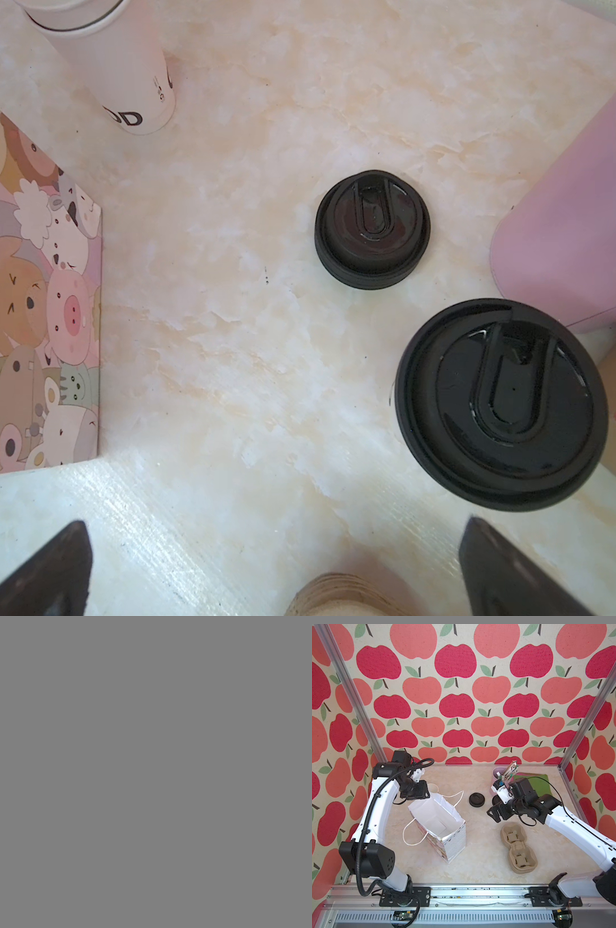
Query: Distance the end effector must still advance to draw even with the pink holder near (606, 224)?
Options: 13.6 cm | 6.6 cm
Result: 13.6 cm
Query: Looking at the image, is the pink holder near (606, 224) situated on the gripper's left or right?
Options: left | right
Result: right
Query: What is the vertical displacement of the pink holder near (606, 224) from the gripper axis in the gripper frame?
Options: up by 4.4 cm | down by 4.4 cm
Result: up by 4.4 cm
